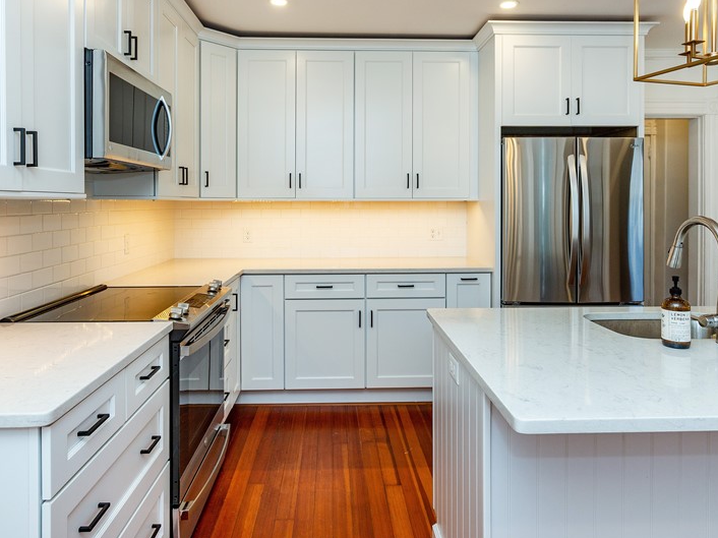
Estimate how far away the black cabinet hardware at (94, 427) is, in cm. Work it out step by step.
Edges: (80, 437), (107, 413)
Actual size ≈ 9.3 cm
Size in pixels = √((107 − 80)² + (437 − 413)²) = 36 px
Focal length ≈ 490 px
Depth = focal length × actual size / size in pixels = 490 × 9.3 / 36 = 126.6 cm
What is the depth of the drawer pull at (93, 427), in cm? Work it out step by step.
Edges: (80, 437), (107, 413)
Actual size ≈ 9.3 cm
Size in pixels = √((107 − 80)² + (437 − 413)²) = 36 px
Depth = focal length × actual size / size in pixels = 490 × 9.3 / 36 = 126.6 cm
